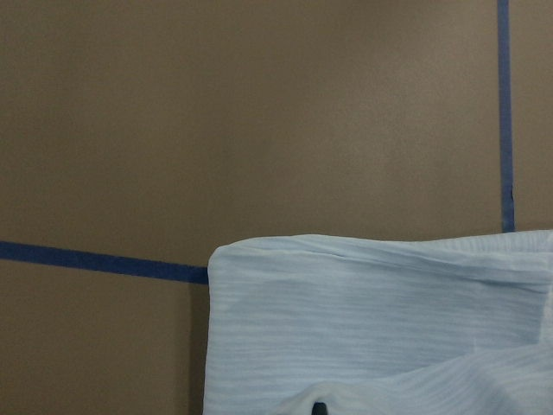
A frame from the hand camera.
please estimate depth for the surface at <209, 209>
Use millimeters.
Approx. 246 mm.
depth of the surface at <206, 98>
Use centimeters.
Approx. 25.8 cm.
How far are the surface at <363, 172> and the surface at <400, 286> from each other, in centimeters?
Approx. 7.6 cm.
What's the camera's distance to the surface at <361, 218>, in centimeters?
Approx. 25.9 cm.
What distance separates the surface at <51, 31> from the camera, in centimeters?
Approx. 25.1 cm.
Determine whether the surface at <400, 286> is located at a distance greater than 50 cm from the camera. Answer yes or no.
No.
